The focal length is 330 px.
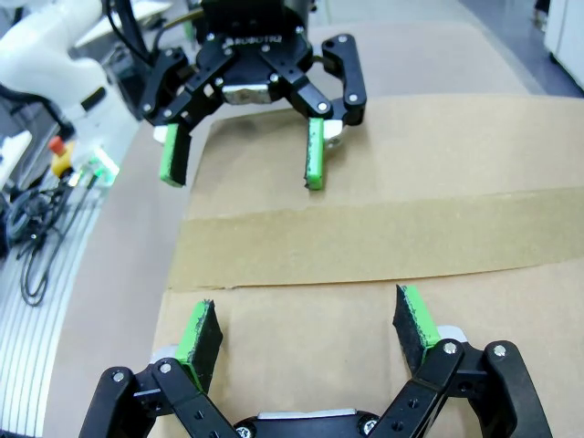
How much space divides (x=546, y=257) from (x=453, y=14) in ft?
10.43

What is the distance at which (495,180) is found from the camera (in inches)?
6.27

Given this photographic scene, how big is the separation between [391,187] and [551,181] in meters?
0.10

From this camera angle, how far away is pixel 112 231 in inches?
14.24

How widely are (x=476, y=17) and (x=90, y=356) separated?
3.31 metres

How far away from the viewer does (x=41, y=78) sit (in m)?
0.37

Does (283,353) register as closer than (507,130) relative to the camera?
Yes

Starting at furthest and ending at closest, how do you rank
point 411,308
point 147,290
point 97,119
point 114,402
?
point 97,119 > point 147,290 > point 411,308 > point 114,402

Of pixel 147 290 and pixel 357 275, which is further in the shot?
pixel 147 290

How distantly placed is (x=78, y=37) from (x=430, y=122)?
2.003ft

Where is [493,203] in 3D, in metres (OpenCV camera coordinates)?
(0.105, -0.011, 0.152)

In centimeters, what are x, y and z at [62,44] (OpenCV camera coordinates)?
(-37.0, -29.2, 38.1)

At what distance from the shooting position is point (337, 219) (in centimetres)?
16.7

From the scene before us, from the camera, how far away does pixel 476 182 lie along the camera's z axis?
6.34 inches

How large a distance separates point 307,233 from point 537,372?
0.418ft

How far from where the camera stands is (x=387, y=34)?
1.658 feet

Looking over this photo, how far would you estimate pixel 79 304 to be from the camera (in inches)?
12.29

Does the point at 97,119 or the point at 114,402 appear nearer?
the point at 114,402

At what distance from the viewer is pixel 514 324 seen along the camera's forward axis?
0.12 m

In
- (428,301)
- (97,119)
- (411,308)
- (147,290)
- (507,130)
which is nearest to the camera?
(411,308)

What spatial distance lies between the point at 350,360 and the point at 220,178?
13.1 cm

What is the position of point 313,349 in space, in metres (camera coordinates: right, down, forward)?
(0.009, 0.052, 0.132)

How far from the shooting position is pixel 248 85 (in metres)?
0.19
